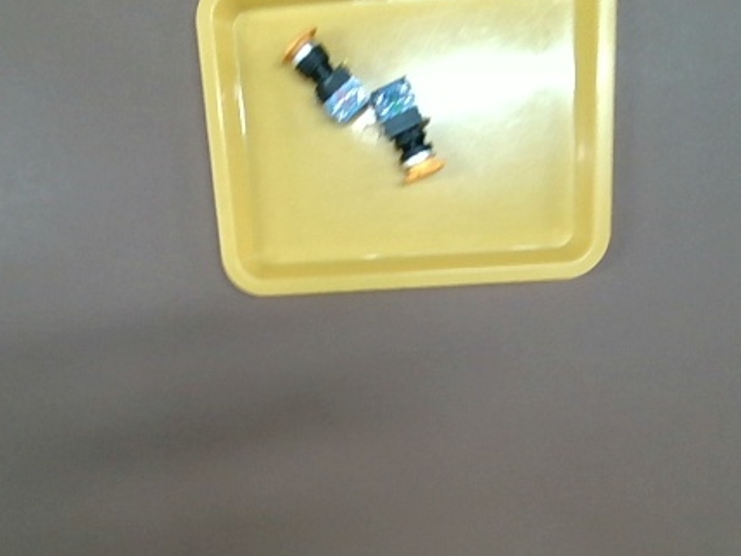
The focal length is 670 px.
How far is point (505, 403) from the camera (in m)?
0.63
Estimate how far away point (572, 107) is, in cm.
55.8
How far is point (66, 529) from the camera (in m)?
0.70
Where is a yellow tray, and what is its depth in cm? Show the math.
Position in the image: (500, 28)
Edges: (209, 139), (611, 103)
Size in the image = √((611 − 209)² + (139 − 103)²) = 404 px
True size ≈ 33.1 cm
Distance = focal length × true size / size in the image = 670 × 33.1 / 404 = 54.9 cm
